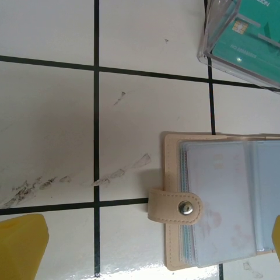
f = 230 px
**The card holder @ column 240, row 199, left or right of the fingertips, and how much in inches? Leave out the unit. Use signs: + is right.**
2.7

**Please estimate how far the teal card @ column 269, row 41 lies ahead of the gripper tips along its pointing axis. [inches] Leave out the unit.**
5.1

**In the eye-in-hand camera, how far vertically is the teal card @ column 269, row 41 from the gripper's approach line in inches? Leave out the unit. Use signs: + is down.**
-2.5

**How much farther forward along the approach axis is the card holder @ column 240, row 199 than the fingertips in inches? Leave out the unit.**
3.3

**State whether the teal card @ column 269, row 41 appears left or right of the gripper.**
right

